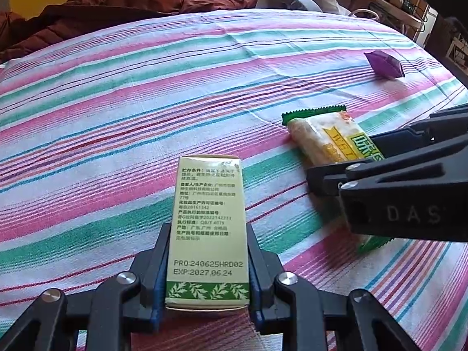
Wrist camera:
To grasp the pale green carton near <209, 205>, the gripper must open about 29mm.
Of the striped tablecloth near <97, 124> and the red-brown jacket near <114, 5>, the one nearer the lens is the striped tablecloth.
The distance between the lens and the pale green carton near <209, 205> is 105mm.
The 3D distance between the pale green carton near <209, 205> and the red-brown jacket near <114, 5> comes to 435mm.
